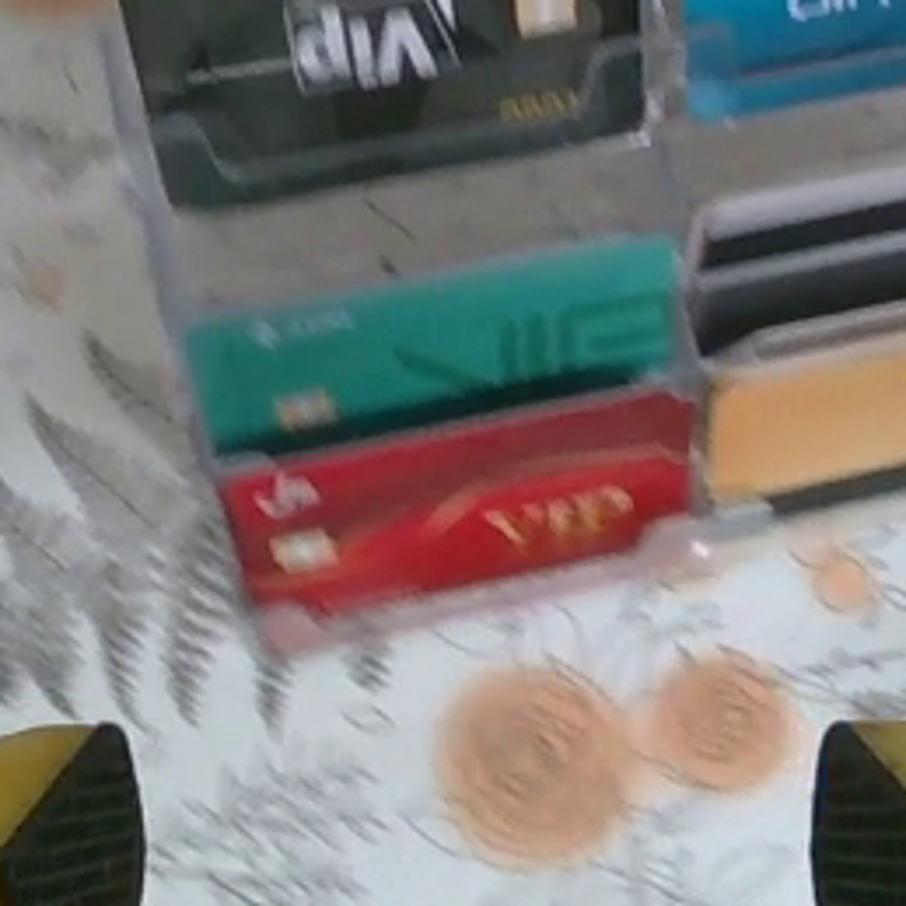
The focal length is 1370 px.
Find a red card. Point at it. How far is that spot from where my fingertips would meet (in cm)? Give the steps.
Where the fingertips would meet: pixel (475, 787), depth ≈ 9.4 cm
Red card: pixel (487, 498), depth ≈ 26.9 cm
Ahead = object depth - fingertip depth = 26.9 - 9.4 = 17.5 cm
Right of the fingertips ≈ 0.6 cm
Down from the fingertips ≈ 0.7 cm
Straight-line distance = sqrt(ahead^2 + right^2 + down^2) = sqrt(17.5^2 + 0.6^2 + 0.7^2) = 17.5 cm
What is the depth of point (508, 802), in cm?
28.6
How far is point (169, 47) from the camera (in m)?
0.239
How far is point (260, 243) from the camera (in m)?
0.334
